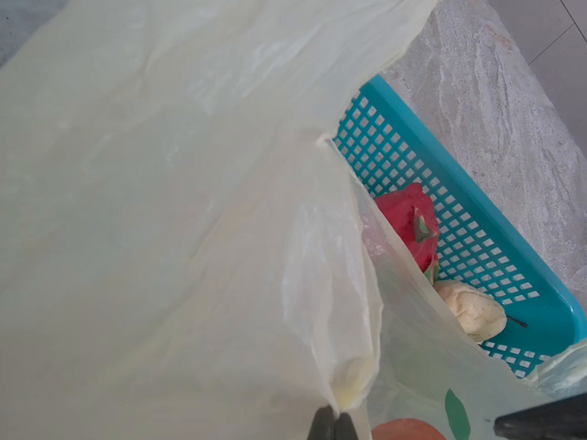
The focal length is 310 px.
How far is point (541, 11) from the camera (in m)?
0.505
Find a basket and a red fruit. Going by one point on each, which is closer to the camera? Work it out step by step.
Basket: at (395, 154), depth ≈ 31.8 cm
Red fruit: at (404, 205), depth ≈ 28.6 cm
Comparison: 28.6 < 31.8
Answer: red fruit
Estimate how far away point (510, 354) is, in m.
0.320
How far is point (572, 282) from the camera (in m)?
0.418
